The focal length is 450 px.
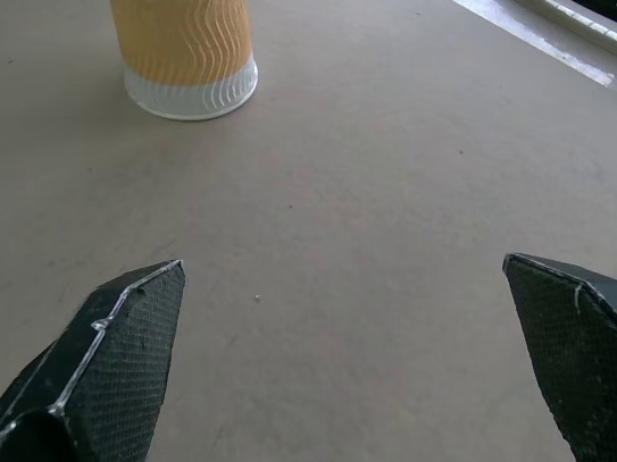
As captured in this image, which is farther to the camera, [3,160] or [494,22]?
[494,22]

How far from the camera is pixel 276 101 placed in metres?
0.228

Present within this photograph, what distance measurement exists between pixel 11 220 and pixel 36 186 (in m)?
0.018

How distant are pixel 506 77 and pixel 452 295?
149 millimetres

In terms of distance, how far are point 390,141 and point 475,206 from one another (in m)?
0.051

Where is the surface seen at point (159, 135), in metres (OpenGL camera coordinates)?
(-0.070, 0.045, -0.211)

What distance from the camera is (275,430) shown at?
143mm

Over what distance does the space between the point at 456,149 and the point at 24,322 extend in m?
0.197

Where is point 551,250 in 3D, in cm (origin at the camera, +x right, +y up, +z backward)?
(10.3, -0.8, -19.0)

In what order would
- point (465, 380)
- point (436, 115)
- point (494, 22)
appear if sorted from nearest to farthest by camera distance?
point (465, 380) → point (436, 115) → point (494, 22)

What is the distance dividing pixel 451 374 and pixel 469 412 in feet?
0.044

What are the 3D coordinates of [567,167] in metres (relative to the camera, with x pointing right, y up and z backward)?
(0.127, 0.031, -0.219)

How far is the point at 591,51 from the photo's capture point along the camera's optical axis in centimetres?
27.8

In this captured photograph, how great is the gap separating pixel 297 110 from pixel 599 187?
0.494ft

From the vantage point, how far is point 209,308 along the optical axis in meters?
0.165

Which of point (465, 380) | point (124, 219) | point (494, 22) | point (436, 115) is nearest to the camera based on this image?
point (465, 380)

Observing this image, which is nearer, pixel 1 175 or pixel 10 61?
pixel 1 175

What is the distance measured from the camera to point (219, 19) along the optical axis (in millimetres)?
193

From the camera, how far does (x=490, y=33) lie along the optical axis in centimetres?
27.3

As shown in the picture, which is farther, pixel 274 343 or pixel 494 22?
pixel 494 22

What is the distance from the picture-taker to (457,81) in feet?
0.809

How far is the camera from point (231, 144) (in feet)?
0.689

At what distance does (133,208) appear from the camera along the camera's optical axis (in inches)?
7.39
